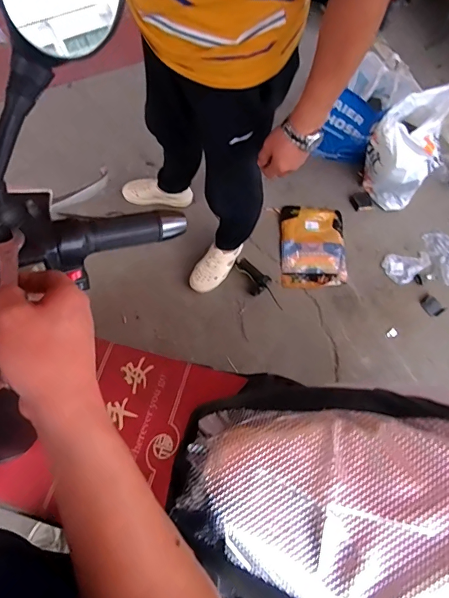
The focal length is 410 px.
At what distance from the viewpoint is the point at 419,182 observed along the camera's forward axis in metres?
1.32

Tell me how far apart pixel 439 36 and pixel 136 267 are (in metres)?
1.46

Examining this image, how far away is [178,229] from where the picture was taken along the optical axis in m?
0.47

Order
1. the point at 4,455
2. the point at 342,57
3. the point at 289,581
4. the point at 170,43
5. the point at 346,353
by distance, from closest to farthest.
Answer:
the point at 289,581 < the point at 342,57 < the point at 170,43 < the point at 4,455 < the point at 346,353

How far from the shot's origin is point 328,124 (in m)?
1.36

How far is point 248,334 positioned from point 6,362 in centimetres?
109.3

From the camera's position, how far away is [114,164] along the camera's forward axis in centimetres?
151.9

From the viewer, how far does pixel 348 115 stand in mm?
1305

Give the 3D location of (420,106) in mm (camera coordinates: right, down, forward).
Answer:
(567, -556, 1194)

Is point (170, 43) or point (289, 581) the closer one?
point (289, 581)

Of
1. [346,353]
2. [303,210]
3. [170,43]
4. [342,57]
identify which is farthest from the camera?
[303,210]

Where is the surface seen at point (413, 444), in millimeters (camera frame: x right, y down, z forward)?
(235, 180, 513)

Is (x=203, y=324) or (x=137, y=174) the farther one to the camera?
(x=137, y=174)

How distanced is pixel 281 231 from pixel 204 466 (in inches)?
40.75

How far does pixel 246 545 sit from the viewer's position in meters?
0.50

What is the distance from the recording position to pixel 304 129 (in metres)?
0.66

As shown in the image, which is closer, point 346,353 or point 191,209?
point 346,353

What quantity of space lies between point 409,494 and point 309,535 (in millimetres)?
129

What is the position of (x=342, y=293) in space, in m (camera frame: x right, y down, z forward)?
(0.394, -0.018, 1.377)

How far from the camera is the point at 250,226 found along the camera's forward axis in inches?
48.35

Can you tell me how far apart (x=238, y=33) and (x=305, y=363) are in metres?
0.96

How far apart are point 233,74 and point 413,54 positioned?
1441mm

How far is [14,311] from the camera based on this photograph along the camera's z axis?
0.27m
